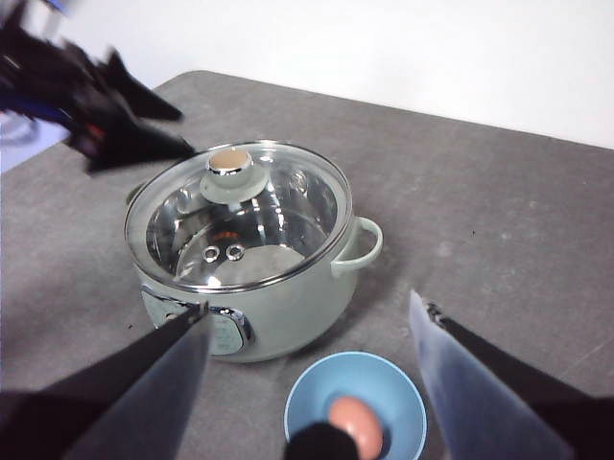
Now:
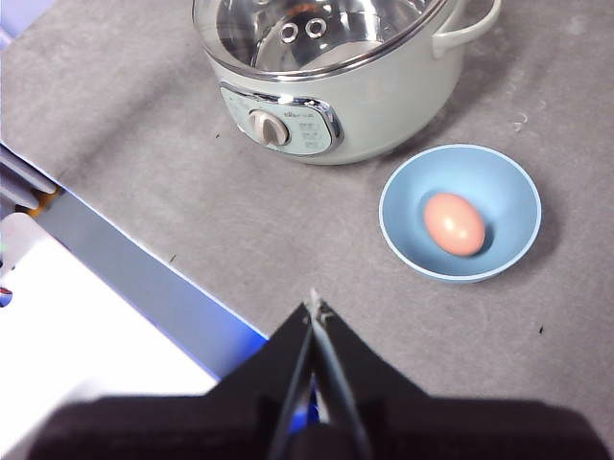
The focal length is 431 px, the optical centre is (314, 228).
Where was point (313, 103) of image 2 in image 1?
[228, 311]
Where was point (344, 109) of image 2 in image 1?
[256, 316]
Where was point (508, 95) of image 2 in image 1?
[396, 303]
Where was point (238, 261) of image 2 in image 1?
out of view
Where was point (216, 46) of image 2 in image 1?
[141, 252]
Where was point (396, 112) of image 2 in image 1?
[302, 319]
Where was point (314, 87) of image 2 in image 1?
[230, 299]
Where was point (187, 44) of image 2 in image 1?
[114, 235]
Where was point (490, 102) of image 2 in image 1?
[382, 308]
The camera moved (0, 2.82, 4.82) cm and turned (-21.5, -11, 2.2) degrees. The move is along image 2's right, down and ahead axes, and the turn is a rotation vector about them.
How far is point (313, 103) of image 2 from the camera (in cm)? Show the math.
Same point in image 1: (228, 311)
Lens distortion: small
Without the rotation = (228, 311) rotated by (21.5, 11, -2.2) degrees = (313, 148)
Parallax in y = 148 − 103 = 45 px
Pixels from centre = 148 − 228 = -80 px
Depth = (focal length × move down − pixels from centre × move ahead) / parallax = (431 × 2.82 − (-80) × 4.82) / 45 = (1215.42 − (-385.6)) / 45 = 1601.02 / 45 = 35.6 cm
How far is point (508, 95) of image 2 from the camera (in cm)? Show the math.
Same point in image 1: (396, 303)
Lens distortion: small
Without the rotation = (396, 303) rotated by (21.5, 11, -2.2) degrees = (488, 133)
Parallax in y = 133 − 95 = 38 px
Pixels from centre = 133 − 228 = -95 px
Depth = (focal length × move down − pixels from centre × move ahead) / parallax = (431 × 2.82 − (-95) × 4.82) / 38 = (1215.42 − (-457.9)) / 38 = 1673.32 / 38 = 44.0 cm
